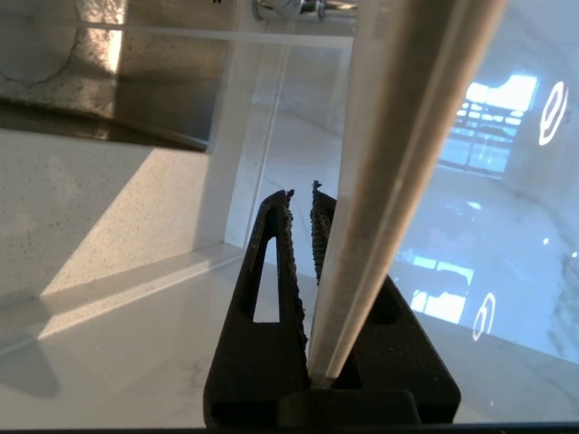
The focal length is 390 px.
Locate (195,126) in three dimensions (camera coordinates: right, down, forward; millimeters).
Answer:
(-137, -130, 552)

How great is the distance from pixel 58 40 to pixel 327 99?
0.39 meters

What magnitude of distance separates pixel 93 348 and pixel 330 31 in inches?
21.15

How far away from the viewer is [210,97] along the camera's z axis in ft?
1.79

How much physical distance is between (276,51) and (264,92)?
66 millimetres

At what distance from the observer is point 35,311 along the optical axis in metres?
0.32

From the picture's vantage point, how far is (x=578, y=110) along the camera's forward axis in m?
0.53

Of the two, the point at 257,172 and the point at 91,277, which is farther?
the point at 257,172

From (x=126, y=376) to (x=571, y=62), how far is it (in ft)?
2.10

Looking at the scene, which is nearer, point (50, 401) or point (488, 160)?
point (50, 401)

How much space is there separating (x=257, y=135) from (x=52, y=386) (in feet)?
1.49

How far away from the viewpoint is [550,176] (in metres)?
0.54

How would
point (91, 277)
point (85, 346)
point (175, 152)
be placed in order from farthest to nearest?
point (175, 152), point (91, 277), point (85, 346)

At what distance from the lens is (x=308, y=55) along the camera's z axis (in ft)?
2.01

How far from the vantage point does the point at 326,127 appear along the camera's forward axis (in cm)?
61.8

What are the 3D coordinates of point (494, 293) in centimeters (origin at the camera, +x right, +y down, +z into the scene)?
(28.3, 10.6, 55.6)

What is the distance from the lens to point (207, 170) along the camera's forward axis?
1.793 ft

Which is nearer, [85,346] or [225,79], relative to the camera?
[85,346]

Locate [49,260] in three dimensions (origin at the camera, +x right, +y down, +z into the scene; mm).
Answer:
(-215, 39, 335)

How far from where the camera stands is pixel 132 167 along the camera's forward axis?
40.3cm

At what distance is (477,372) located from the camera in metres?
0.44

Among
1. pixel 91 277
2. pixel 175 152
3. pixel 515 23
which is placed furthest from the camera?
pixel 515 23

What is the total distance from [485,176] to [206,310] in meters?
0.42
